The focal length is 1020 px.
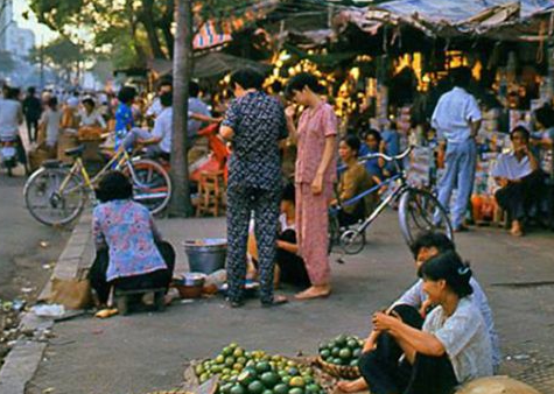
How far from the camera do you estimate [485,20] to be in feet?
36.3

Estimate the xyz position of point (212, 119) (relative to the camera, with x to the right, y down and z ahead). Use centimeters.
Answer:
(-93, -113, 1498)

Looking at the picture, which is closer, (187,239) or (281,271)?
(281,271)

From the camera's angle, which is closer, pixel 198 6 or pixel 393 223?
pixel 393 223

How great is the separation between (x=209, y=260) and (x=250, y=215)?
0.95 metres

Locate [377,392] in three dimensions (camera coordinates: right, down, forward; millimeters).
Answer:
(504, 981, 5099)

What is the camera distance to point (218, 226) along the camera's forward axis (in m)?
13.0

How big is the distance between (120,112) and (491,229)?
6.17m

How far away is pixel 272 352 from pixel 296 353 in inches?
6.9

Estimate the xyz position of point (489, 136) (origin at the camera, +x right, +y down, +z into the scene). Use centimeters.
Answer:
(280, -79, 1320)

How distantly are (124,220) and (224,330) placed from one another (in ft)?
3.89

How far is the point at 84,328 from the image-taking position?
7662 mm

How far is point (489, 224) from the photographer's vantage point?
13.1m

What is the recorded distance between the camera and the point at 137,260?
8.00 meters

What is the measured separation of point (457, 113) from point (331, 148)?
13.3 ft

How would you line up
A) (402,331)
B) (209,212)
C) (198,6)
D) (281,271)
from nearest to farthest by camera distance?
(402,331) → (281,271) → (209,212) → (198,6)

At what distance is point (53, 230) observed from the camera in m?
13.8

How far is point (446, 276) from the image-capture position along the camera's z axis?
4.91 metres

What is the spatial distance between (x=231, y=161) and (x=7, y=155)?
13590 millimetres

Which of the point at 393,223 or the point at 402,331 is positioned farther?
the point at 393,223

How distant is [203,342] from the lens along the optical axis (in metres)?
7.16

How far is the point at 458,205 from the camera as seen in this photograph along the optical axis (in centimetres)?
1225

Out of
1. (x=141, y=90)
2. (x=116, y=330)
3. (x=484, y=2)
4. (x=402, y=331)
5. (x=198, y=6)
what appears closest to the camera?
(x=402, y=331)
